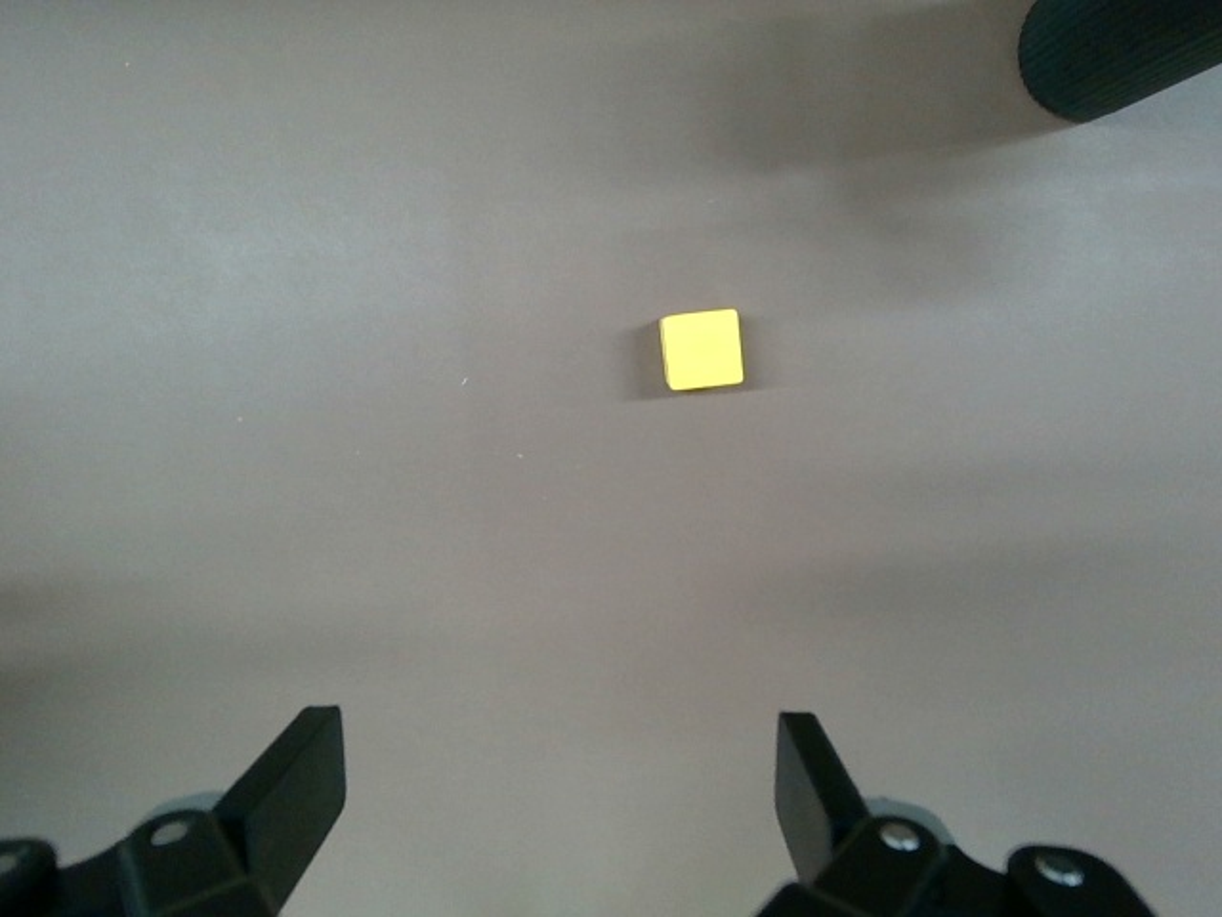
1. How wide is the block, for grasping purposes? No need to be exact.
54 millimeters.
